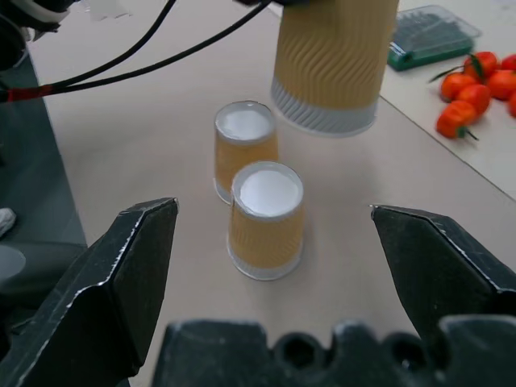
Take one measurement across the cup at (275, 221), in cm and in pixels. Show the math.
Real span: about 5.1 cm
Edge pixels: (230, 218), (303, 224)
Span in the image = sqrt((303 - 230)^2 + (224 - 218)^2) = 73 px
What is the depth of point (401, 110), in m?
0.406
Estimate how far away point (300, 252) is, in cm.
26.9
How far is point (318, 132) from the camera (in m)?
0.207
